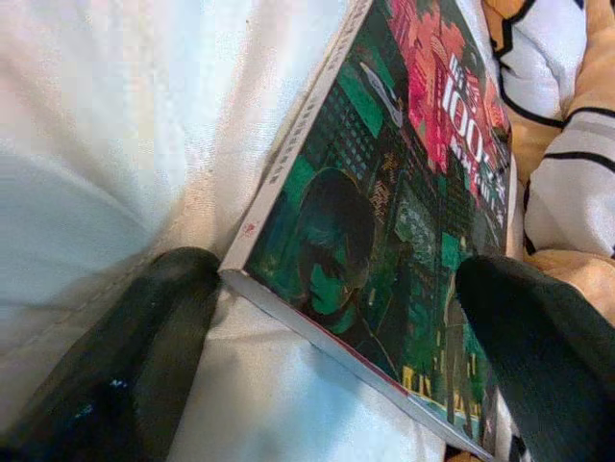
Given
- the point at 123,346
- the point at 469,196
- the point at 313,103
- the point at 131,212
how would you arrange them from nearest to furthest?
the point at 123,346, the point at 131,212, the point at 313,103, the point at 469,196

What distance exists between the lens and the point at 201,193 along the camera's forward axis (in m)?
0.10

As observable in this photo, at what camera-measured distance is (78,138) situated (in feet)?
0.23

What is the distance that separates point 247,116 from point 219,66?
1.4cm

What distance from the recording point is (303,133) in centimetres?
10.4

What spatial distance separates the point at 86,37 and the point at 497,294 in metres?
0.10

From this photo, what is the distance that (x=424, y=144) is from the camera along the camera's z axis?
15.9 centimetres

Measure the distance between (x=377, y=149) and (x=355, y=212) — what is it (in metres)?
0.03

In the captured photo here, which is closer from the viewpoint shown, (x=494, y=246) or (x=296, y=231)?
(x=296, y=231)

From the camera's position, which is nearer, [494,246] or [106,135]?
[106,135]

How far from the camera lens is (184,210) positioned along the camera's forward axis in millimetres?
94

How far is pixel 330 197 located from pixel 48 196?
0.205 feet

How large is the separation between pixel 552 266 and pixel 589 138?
0.11 m

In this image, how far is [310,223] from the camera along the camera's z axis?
0.10 meters

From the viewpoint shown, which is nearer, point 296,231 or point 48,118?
point 48,118

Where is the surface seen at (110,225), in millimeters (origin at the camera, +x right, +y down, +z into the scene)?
(-41, -1, 78)

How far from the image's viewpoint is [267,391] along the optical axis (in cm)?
9.5

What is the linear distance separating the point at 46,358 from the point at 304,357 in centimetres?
5.8

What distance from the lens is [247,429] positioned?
90mm

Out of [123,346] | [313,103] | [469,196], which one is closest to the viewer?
[123,346]

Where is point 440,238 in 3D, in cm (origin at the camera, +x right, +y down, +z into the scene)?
(5.2, 0.3, 15.7)

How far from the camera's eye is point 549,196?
323 mm

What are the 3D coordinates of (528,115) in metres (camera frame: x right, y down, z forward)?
(0.208, -0.111, 0.372)
